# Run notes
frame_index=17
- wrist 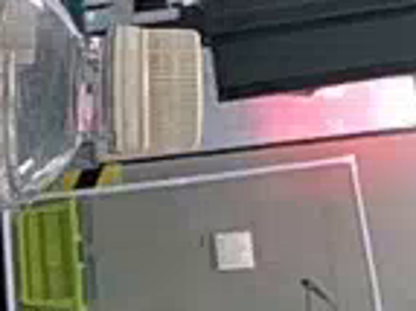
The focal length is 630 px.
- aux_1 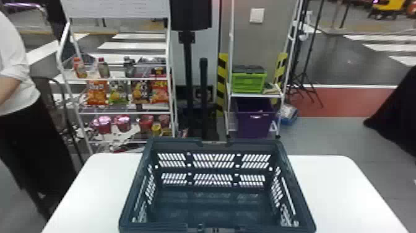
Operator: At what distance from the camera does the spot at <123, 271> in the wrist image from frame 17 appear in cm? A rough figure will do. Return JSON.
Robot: {"estimate_cm": 228}
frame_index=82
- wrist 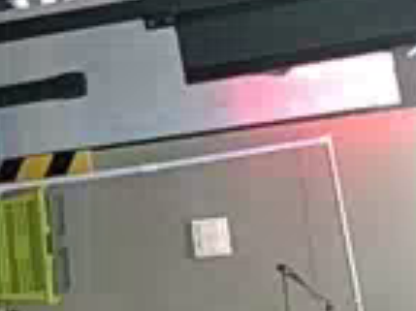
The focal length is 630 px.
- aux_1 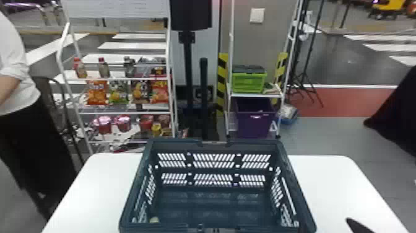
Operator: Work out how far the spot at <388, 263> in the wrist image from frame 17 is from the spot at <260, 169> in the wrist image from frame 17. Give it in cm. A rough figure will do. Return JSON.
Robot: {"estimate_cm": 56}
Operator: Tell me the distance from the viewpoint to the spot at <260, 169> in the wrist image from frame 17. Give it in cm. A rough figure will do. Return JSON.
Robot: {"estimate_cm": 210}
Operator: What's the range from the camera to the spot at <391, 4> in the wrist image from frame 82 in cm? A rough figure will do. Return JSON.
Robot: {"estimate_cm": 152}
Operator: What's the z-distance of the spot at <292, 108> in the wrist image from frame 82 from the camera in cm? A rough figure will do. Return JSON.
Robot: {"estimate_cm": 224}
